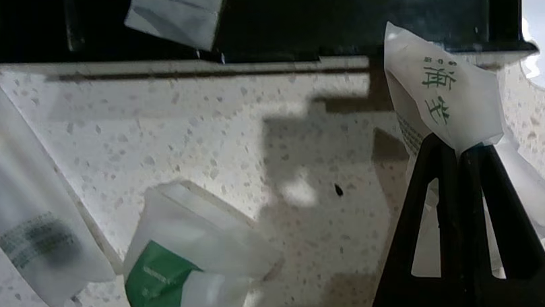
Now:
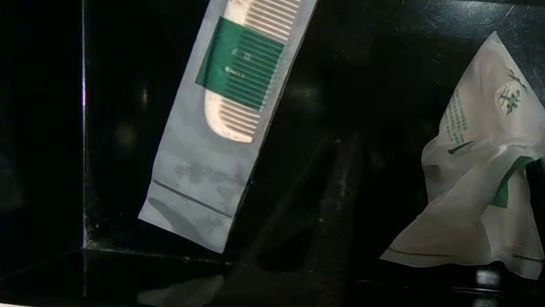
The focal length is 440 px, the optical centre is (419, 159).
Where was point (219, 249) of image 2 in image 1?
[207, 46]
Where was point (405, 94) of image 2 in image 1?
out of view
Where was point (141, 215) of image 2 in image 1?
[127, 23]
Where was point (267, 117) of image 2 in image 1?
out of view
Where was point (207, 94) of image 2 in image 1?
out of view
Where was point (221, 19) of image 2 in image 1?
out of view
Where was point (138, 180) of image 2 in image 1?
out of view
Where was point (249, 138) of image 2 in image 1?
out of view
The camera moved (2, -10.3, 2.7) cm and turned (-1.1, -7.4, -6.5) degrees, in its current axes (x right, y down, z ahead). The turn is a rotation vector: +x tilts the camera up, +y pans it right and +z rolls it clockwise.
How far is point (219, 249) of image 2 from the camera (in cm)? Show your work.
In image 1: (207, 46)
Lens distortion: small
With the camera's turn undone = (207, 46) rotated by (1.1, 7.4, 6.5) degrees = (286, 24)
Disparity in y = 24 − 249 = -225 px
Pixels from centre = 24 − 159 = -135 px
Depth = (focal length × move down − pixels from centre × move ahead) / disparity = (440 × (-10.3) − (-135) × 2.7) / (-225) = (-4532 − (-364.5)) / (-225) = -4167.5 / (-225) = 18.5 cm
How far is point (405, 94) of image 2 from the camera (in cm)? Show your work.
In image 1: out of view, so can't triangulate
Depth by eye ≈ 17.5 cm
